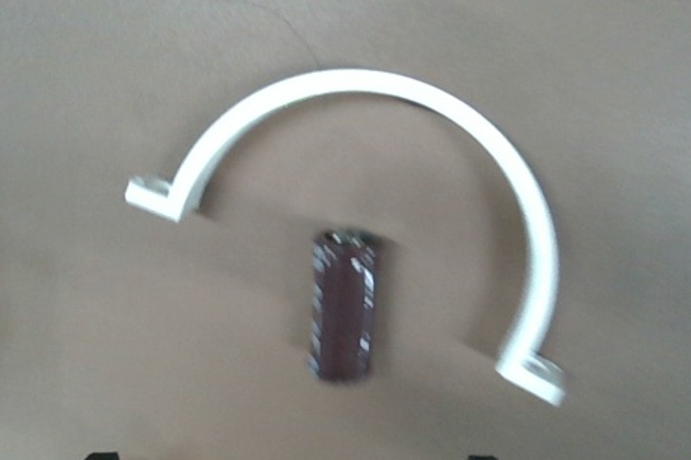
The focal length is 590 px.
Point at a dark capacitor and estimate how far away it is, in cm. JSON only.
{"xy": [340, 306], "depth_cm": 24.2}
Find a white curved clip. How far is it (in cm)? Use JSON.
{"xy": [458, 115], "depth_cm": 21.7}
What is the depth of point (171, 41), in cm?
24.8
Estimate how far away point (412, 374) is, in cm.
27.2
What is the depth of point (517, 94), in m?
0.230
